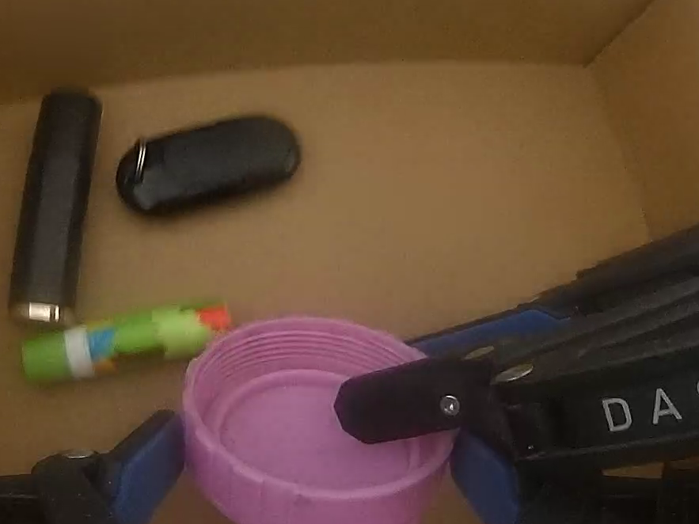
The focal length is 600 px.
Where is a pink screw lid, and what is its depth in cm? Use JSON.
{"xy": [308, 438], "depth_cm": 15.1}
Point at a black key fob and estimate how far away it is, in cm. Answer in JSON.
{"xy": [209, 165], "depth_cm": 18.8}
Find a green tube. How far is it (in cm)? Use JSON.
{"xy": [119, 351], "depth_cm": 16.3}
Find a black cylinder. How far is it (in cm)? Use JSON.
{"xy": [55, 207], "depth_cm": 16.3}
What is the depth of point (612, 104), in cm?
25.4
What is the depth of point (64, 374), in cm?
15.9
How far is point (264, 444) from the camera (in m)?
0.148
